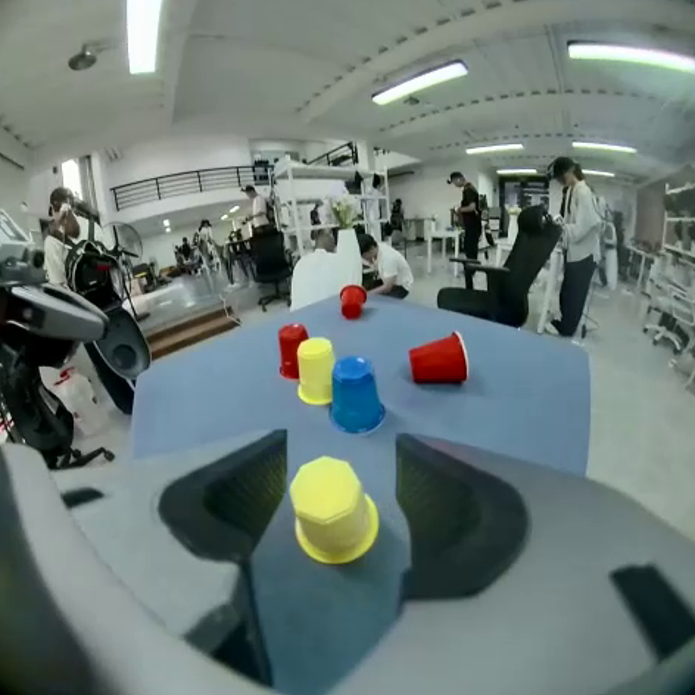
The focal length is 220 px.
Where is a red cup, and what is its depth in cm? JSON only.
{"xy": [441, 361], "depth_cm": 29.5}
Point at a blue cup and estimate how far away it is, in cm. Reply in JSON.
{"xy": [357, 405], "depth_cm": 24.6}
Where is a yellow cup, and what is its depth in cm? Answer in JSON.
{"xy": [336, 517], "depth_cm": 11.3}
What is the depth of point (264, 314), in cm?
289.0
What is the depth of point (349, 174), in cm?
313.6
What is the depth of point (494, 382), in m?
0.298
